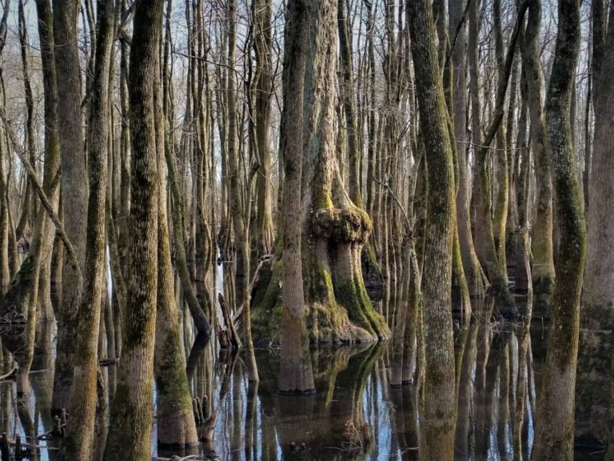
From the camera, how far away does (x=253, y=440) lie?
8.41 metres

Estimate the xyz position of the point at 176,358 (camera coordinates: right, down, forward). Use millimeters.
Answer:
(-1517, 1490, 8100)

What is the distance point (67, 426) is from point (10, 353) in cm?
753

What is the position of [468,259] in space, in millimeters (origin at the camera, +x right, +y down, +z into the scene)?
(4622, 838, 19820)

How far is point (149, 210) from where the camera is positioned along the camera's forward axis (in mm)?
6273

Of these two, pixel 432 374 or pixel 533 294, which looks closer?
pixel 432 374

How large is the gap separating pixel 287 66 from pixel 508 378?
6.29m

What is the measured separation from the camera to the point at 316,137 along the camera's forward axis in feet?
47.2

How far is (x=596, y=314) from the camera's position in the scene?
26.1 feet

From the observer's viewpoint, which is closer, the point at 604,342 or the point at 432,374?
the point at 432,374

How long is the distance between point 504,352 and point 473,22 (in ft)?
32.7

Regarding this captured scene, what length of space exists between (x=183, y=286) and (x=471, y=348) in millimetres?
6170

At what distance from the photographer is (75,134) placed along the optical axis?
26.9 feet

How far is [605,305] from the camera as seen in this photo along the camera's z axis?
7.88 meters

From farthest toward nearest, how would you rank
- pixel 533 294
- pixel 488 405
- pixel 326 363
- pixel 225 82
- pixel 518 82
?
pixel 518 82 → pixel 225 82 → pixel 533 294 → pixel 326 363 → pixel 488 405

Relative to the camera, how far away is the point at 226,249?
115ft

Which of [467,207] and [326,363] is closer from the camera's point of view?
[326,363]

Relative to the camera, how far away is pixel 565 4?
6.36m

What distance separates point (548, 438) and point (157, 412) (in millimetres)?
5199

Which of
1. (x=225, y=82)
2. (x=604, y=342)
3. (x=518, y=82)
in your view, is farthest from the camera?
(x=518, y=82)

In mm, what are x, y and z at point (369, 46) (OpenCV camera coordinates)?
(1914, -5590, 21118)

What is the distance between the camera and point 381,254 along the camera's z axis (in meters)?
23.8

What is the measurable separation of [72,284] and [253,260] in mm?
17326
